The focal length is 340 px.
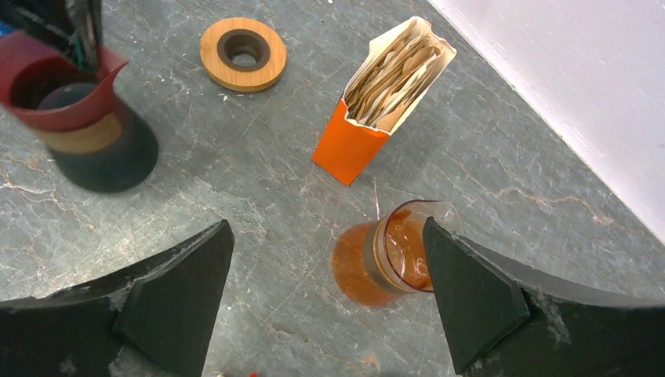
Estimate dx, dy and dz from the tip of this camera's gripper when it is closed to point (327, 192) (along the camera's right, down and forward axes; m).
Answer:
(-0.002, -0.013, 0.243)

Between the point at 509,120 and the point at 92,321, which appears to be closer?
the point at 92,321

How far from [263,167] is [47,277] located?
0.727ft

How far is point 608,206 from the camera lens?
492 mm

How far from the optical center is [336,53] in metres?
0.46

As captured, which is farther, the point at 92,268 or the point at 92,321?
the point at 92,268

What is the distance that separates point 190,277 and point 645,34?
1.810ft

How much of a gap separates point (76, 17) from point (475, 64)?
498 mm

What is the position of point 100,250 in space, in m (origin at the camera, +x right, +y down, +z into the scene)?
(-0.218, 0.057, 0.318)

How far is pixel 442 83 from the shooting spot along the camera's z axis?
491 millimetres

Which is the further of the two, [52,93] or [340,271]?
[340,271]

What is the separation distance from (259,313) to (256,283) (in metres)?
0.03

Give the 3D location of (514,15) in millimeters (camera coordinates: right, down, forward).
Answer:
(267, -253, 489)

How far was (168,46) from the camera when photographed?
1.326 feet

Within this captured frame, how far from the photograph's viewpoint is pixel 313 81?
43.8 centimetres

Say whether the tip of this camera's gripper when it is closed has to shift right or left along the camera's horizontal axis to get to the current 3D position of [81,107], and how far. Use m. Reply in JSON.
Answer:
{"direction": "left", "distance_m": 0.173}

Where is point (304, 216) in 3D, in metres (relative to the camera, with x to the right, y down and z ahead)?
(-0.029, 0.030, 0.377)

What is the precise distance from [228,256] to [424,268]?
19.2 centimetres

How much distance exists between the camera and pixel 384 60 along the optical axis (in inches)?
12.34

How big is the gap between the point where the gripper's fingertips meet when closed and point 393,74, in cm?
21.3

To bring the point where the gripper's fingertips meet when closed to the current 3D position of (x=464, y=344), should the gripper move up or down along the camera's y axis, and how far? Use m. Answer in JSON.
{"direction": "down", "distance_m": 0.031}

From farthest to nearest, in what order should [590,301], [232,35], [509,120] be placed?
[509,120]
[232,35]
[590,301]

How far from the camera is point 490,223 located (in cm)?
43.2

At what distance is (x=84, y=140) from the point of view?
0.883 ft

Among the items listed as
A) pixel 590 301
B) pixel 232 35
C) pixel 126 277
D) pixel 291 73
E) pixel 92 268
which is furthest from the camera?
pixel 291 73

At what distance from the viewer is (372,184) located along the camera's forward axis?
41.0 centimetres
